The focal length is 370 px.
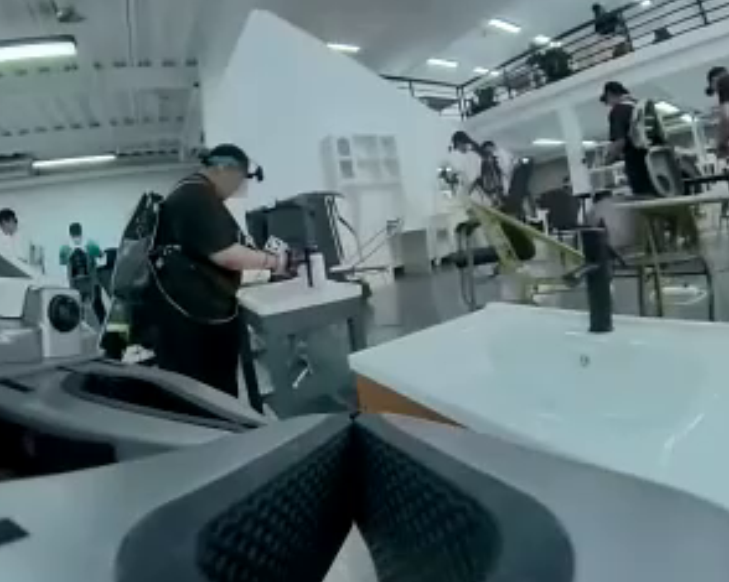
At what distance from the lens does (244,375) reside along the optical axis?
6.316ft

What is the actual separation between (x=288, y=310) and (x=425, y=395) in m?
0.864

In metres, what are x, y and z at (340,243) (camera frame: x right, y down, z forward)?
(-0.206, -0.408, 3.231)

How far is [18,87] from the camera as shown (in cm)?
243.2

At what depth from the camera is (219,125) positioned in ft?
10.058

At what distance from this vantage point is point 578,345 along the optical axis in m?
0.582

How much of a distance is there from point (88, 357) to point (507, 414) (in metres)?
0.412

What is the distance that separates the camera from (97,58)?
2.558 m

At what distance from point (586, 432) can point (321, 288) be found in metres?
1.322

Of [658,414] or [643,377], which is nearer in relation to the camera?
[658,414]

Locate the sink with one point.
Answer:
(608, 382)

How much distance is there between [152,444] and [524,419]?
394mm

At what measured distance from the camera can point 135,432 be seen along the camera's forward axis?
4.22 inches

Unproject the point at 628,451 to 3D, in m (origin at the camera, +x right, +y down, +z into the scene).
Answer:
(0.241, 0.155, 0.300)

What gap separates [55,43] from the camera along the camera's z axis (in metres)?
1.691

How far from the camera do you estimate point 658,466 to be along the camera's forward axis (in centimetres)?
26.8
